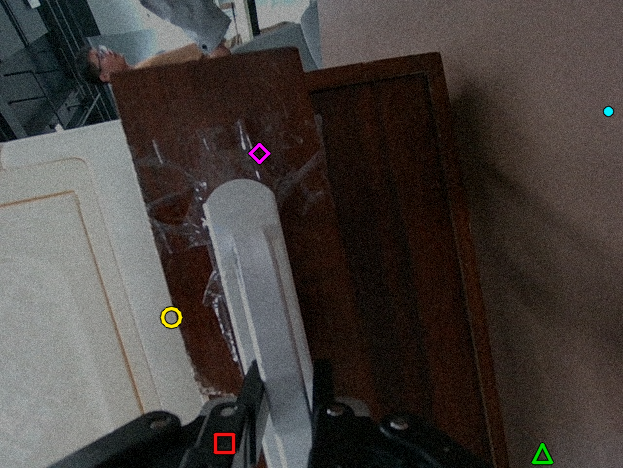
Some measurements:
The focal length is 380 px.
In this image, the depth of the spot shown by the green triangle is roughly 26.6 cm.
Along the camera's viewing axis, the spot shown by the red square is 9.5 cm out.
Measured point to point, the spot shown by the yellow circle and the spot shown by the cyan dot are 25.6 cm apart.
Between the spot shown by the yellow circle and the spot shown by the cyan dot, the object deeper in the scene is the spot shown by the yellow circle.
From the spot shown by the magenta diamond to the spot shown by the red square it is 10.9 cm.
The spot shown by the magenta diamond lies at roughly 16.0 cm from the camera.
